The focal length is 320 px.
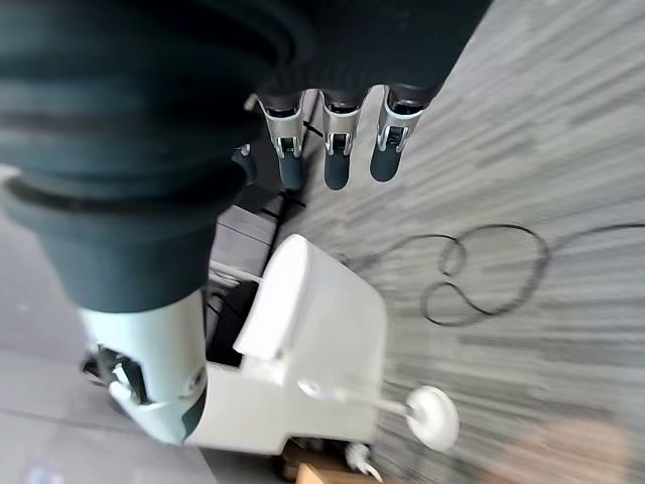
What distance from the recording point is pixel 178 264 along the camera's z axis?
6.1 cm

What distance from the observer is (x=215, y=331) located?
4.068ft

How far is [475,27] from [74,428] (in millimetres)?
1429

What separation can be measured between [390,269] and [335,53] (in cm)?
109.3

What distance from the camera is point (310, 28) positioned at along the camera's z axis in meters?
0.064

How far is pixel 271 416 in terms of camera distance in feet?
2.641

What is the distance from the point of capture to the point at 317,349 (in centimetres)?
90.4

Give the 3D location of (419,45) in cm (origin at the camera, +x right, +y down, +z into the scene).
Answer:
(2.6, -4.9, 7.3)

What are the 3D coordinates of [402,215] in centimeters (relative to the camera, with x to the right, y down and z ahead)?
(35.4, -15.8, 117.3)

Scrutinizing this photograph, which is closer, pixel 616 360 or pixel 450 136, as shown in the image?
pixel 616 360

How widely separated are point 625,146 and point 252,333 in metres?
1.017

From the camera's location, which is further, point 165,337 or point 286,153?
point 286,153

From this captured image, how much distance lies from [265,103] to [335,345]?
889 mm

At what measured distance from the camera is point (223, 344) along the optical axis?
1.234 m

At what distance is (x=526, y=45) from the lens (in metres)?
0.943

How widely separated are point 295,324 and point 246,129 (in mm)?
847

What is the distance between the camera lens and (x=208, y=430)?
28.52 inches

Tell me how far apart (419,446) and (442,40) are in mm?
937

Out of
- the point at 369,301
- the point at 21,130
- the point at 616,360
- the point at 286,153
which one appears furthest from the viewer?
the point at 369,301

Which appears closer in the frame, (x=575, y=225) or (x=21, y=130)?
(x=21, y=130)

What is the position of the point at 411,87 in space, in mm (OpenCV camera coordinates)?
(31, -50, 93)

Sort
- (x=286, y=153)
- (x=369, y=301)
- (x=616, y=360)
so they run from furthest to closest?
(x=369, y=301) → (x=616, y=360) → (x=286, y=153)

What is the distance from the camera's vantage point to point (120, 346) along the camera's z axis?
70mm
